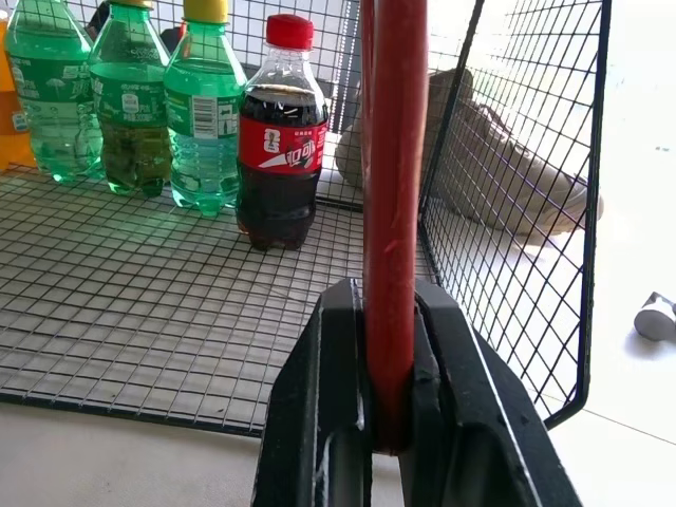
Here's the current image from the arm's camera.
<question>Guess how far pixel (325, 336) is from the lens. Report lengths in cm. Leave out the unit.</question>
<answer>6.9</answer>
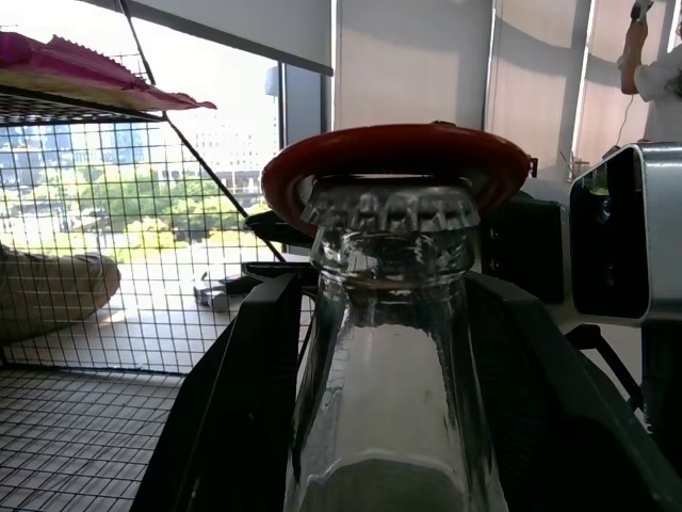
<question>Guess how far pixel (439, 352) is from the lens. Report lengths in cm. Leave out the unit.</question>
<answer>8.0</answer>
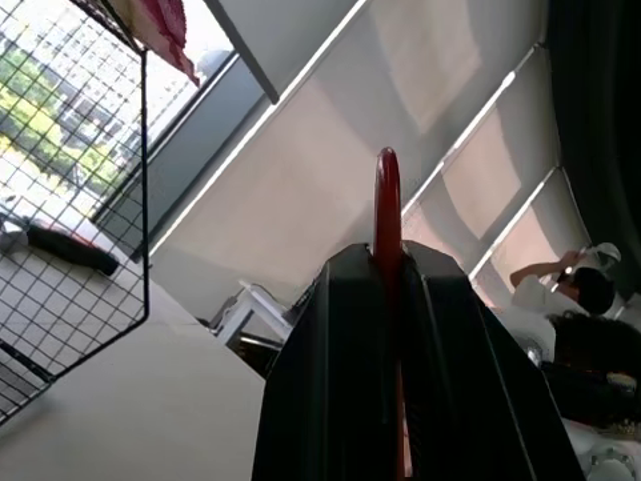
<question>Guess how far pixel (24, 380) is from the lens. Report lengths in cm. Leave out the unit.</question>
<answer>32.0</answer>
